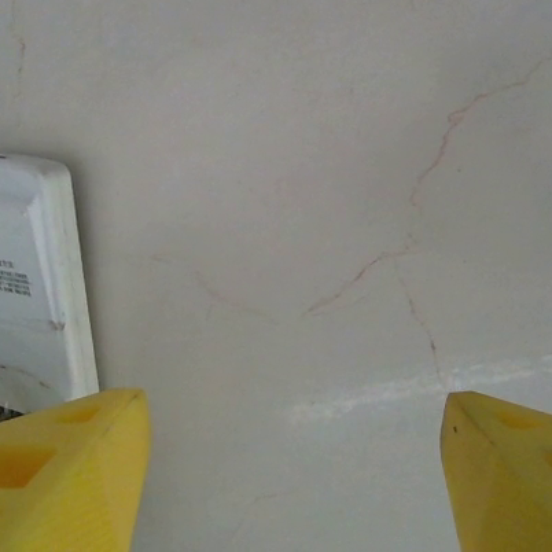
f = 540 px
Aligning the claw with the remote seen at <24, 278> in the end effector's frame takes 4.2 inches to the left and 1.7 inches down.
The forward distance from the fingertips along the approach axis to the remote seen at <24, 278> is 4.3 inches.
